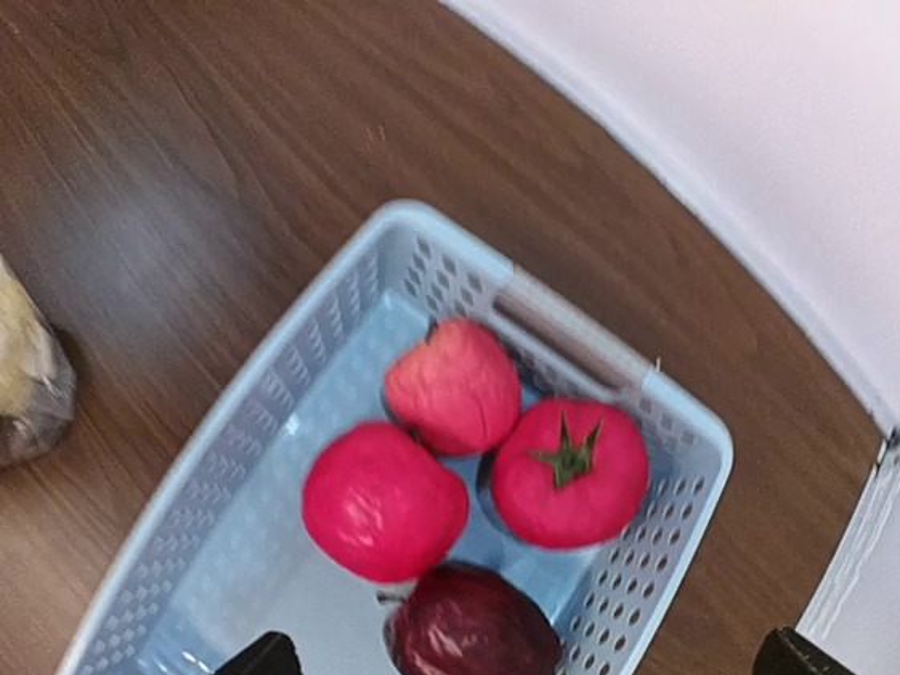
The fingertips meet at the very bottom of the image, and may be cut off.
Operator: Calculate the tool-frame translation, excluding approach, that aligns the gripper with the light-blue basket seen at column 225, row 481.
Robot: You'd move 144 mm to the left and 50 mm down.
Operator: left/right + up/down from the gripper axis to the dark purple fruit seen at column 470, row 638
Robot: To line the gripper up with the dark purple fruit seen at column 470, row 638 in its own frame, it should move 23 mm to the left and 98 mm down.
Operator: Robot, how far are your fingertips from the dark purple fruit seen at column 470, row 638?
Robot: It's 134 mm.
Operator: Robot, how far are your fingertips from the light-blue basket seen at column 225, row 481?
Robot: It's 201 mm.
